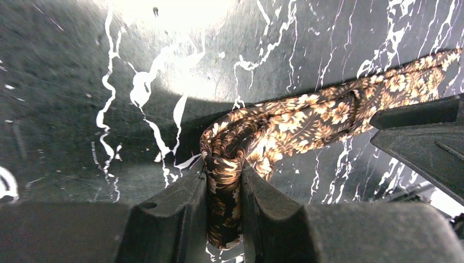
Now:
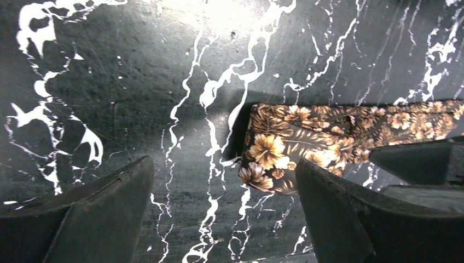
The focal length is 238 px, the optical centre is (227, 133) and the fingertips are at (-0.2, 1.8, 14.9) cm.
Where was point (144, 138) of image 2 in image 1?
[69, 156]
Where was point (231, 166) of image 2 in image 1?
[188, 167]
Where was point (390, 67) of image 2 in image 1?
[351, 27]
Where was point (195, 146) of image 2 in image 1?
[139, 154]
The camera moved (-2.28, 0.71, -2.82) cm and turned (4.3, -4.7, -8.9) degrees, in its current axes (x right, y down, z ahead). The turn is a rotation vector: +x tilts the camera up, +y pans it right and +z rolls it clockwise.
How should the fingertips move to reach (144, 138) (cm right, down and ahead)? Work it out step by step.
Same point in image 1: (69, 156)
Lens distortion: small
With the camera's turn undone = (69, 156) rotated by (-4.3, 4.7, 8.9) degrees = (92, 150)
Disparity in x = 92 - 144 = -52 px
Pixels from centre = 92 - 227 = -135 px
Depth = (focal length × move right - pixels from centre × move ahead) / disparity = (238 × (-2.28) - (-135) × (-2.82)) / (-52) = (-542.64 - 380.7) / (-52) = -923.34 / (-52) = 17.8 cm
Right of the camera = (x - centre x) × depth / focal length = (144 - 227) × 17.8 / 238 = -6.2 cm
Down from the camera = (y - centre y) × depth / focal length = (138 - 133) × 17.8 / 238 = 0.4 cm
From the fingertips = (right, down, depth) - fingertips = (-6.2, 0.4, 17.8) - (-0.2, 1.8, 14.9) = (-6.0, -1.4, 2.9) cm
Between the fingers? no
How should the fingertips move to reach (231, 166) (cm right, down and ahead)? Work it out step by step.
Same point in image 1: (188, 167)
Lens distortion: small
With the camera's turn undone = (188, 167) rotated by (-4.3, 4.7, 8.9) degrees = (201, 180)
Disparity in x = 201 - 231 = -30 px
Pixels from centre = 201 - 227 = -26 px
Depth = (focal length × move right - pixels from centre × move ahead) / disparity = (238 × (-2.28) - (-26) × (-2.82)) / (-30) = (-542.64 - 73.32) / (-30) = -615.96 / (-30) = 20.5 cm
Right of the camera = (x - centre x) × depth / focal length = (231 - 227) × 20.5 / 238 = 0.3 cm
Down from the camera = (y - centre y) × depth / focal length = (166 - 133) × 20.5 / 238 = 2.8 cm
From the fingertips = (right, down, depth) - fingertips = (0.3, 2.8, 20.5) - (-0.2, 1.8, 14.9) = (0.5, 1.0, 5.6) cm
Between the fingers? no
